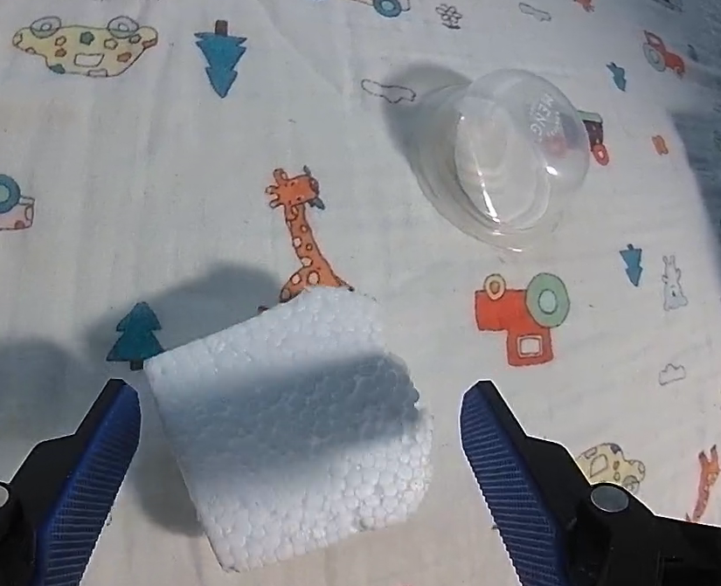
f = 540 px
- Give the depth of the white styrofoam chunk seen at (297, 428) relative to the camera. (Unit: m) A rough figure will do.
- around 0.13 m
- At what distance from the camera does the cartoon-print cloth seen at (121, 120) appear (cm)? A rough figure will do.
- around 15 cm
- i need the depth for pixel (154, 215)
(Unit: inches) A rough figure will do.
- around 6 in
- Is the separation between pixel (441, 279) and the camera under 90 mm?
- no
